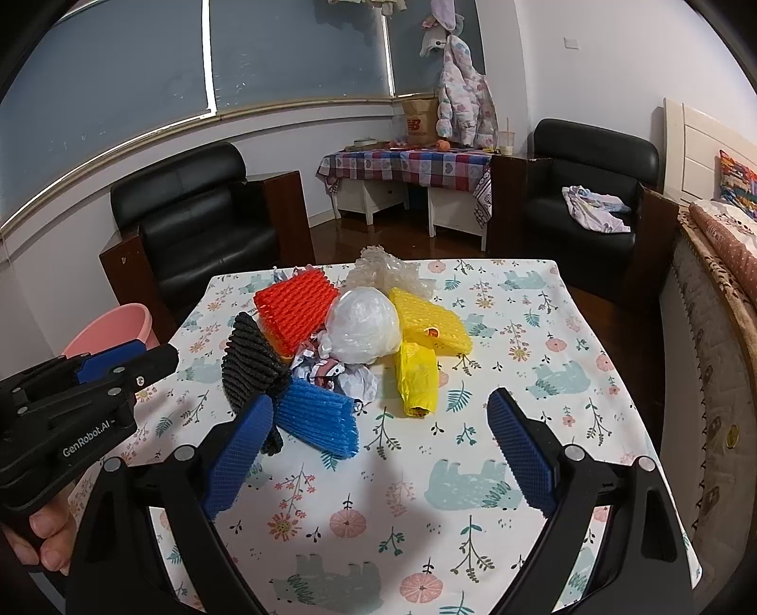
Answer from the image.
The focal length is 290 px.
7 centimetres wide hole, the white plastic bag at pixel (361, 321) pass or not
yes

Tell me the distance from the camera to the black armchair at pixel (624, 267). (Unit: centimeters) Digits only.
87.4

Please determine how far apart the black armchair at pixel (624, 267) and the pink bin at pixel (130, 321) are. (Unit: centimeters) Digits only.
151.6

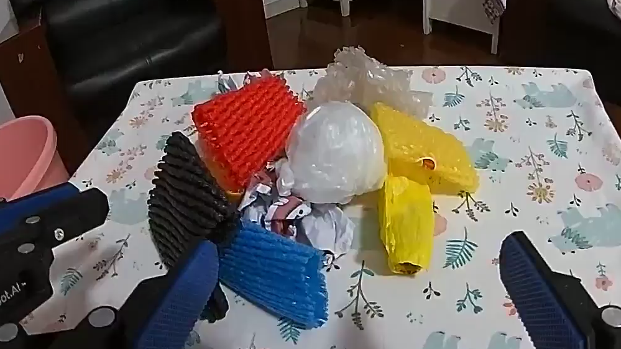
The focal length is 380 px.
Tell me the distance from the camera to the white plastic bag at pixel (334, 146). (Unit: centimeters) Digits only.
21.0

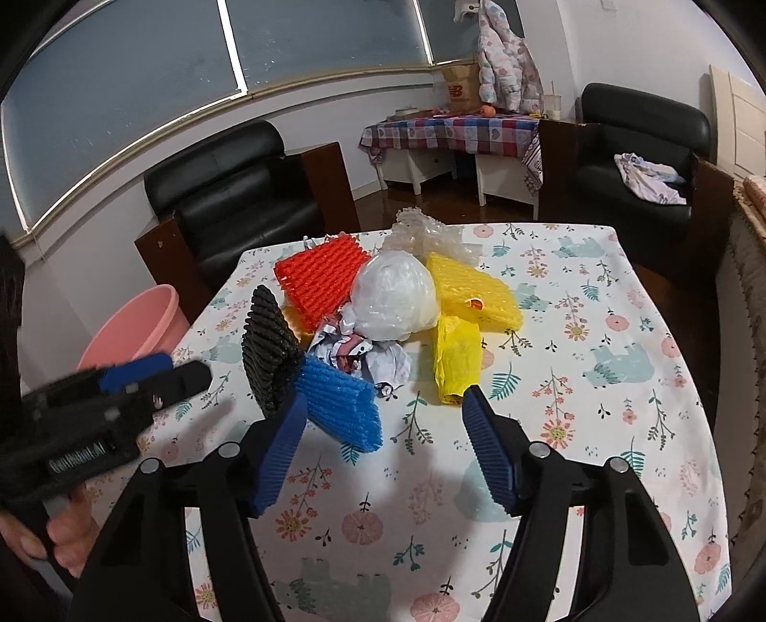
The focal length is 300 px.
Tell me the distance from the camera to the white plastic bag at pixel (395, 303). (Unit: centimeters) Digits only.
18.0

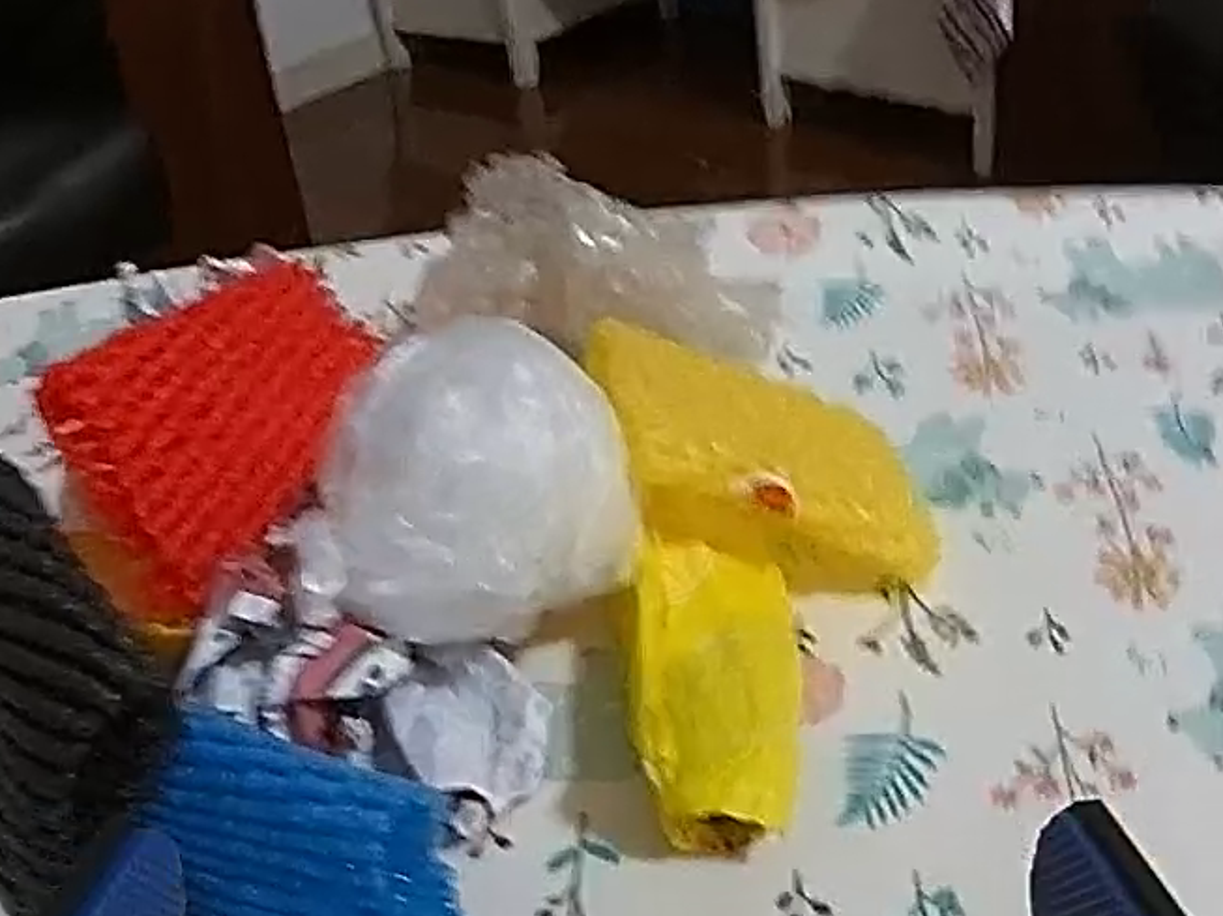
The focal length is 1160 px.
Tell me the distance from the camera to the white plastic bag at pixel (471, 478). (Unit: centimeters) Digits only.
19.9

